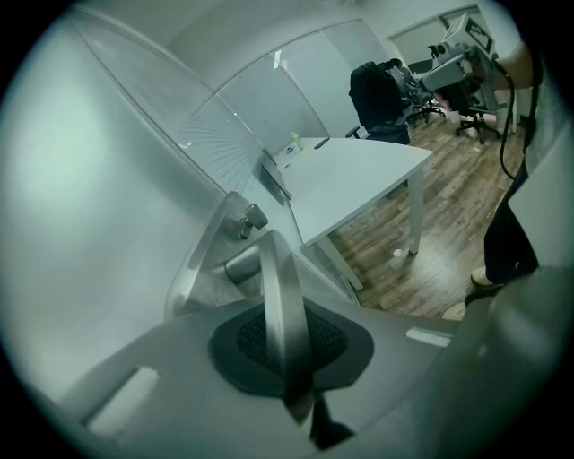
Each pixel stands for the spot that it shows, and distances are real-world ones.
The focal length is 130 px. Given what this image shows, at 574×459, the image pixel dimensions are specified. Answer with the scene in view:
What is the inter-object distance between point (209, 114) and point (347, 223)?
137.4 cm

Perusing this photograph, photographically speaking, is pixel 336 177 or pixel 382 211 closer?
pixel 336 177

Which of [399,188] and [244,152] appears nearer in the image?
[244,152]

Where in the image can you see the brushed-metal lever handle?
(273, 281)

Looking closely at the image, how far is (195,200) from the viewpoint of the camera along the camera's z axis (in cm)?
18.0

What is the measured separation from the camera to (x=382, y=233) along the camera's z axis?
976 millimetres

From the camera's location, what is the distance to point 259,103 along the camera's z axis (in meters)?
1.81

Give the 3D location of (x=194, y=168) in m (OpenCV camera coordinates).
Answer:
(-0.130, -0.079, 0.157)

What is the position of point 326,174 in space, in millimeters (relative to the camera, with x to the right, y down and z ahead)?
(205, -266, 669)

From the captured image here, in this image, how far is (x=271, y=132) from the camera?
2.10m

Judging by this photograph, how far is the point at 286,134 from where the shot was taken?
2.17 meters

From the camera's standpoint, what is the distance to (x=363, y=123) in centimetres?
114.3

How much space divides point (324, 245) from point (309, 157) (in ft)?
2.62

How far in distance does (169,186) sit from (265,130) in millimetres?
2528

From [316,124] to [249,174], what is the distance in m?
2.37

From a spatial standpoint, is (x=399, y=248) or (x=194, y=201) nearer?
(x=194, y=201)

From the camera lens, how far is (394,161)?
40.9 cm

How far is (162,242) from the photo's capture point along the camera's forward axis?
110 millimetres
